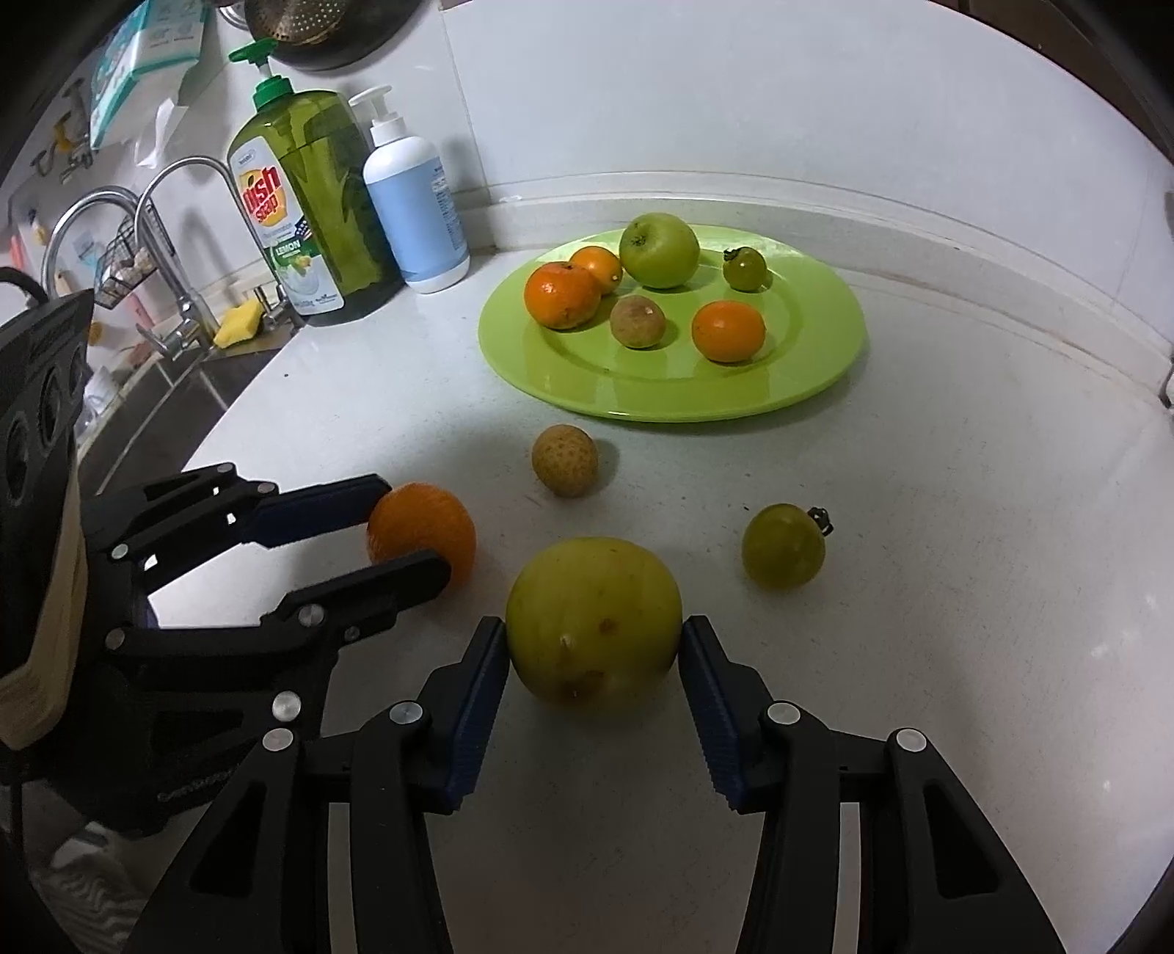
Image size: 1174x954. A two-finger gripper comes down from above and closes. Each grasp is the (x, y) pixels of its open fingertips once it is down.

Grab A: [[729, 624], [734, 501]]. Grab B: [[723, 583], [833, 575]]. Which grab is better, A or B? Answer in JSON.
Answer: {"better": "B", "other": "slips"}

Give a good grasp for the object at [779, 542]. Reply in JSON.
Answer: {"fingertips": [[713, 533], [842, 587]]}

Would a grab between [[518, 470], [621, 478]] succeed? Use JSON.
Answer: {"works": true}

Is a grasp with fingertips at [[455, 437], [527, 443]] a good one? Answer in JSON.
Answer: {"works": false, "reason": "misses"}

